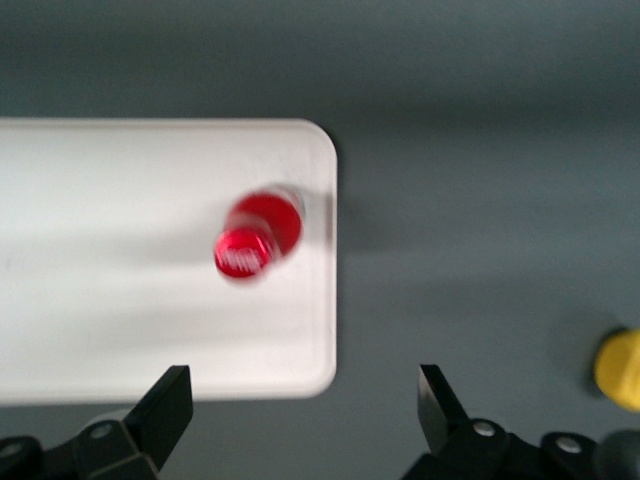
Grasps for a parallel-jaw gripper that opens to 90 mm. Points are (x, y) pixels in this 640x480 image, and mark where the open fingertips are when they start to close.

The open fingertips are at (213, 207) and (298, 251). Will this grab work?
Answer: Yes

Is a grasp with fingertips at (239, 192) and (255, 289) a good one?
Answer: Yes

